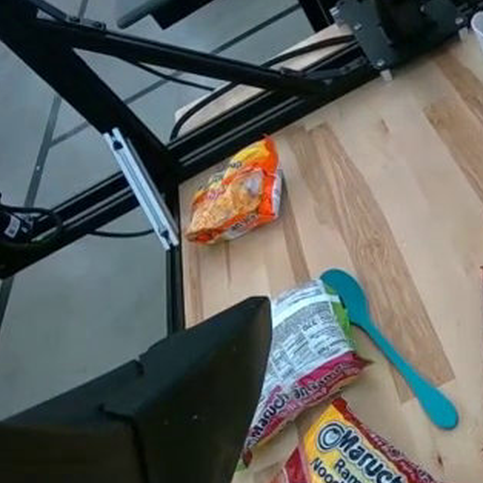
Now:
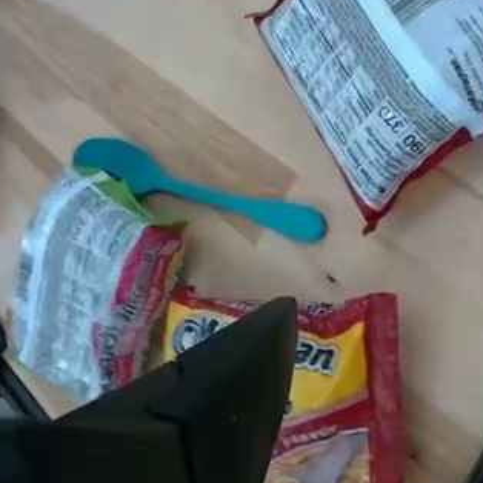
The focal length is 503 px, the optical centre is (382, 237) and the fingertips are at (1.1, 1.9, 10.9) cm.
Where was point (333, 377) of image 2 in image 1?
out of view
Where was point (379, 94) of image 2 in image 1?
out of view
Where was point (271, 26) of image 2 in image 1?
out of view
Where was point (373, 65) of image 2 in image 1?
out of view
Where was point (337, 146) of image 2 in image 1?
out of view
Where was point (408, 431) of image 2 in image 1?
out of view
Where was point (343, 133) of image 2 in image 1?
out of view
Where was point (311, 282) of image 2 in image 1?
[426, 453]
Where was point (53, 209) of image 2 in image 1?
[300, 302]
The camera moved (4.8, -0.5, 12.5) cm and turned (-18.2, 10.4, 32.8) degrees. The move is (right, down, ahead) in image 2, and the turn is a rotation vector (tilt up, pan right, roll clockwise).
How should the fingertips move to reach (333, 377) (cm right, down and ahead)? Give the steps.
In image 1: out of view, so can't triangulate
Depth by eye ≈ 21.1 cm
Right of the camera = (x - centre x) * depth / focal length = (333 - 382) * 21.1 / 503 = -2.1 cm
Down from the camera = (y - centre y) * depth / focal length = (377 - 237) * 21.1 / 503 = 5.9 cm
From the fingertips = (right, down, depth) - fingertips = (-2.1, 5.9, 21.1) - (1.1, 1.9, 10.9) = (-3.2, 4.0, 10.2) cm
Between the fingers? no
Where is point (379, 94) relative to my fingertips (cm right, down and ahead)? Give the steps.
In image 1: out of view, so can't triangulate
Depth by eye ≈ 21.1 cm
Right of the camera = (x - centre x) * depth / focal length = (379 - 382) * 21.1 / 503 = -0.1 cm
Down from the camera = (y - centre y) * depth / focal length = (94 - 237) * 21.1 / 503 = -6.0 cm
From the fingertips = (right, down, depth) - fingertips = (-0.1, -6.0, 21.1) - (1.1, 1.9, 10.9) = (-1.2, -7.9, 10.2) cm
Between the fingers? no
